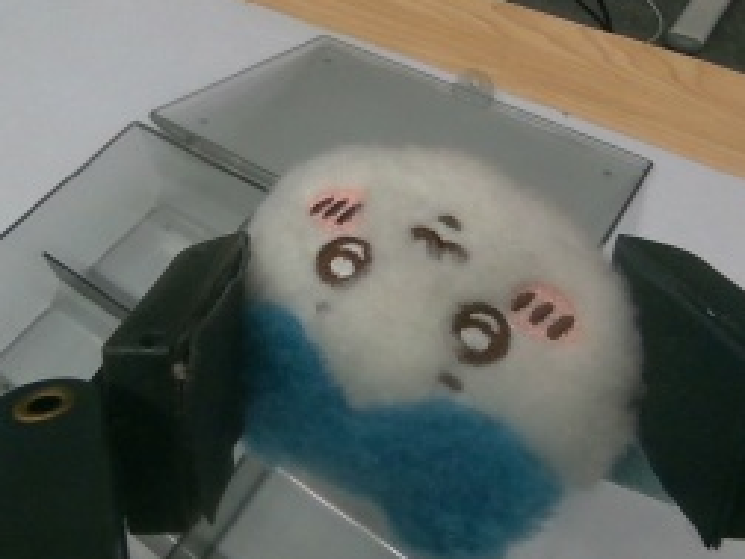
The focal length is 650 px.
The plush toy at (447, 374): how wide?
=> approximately 5.4 cm
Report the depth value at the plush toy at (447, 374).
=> approximately 7.0 cm
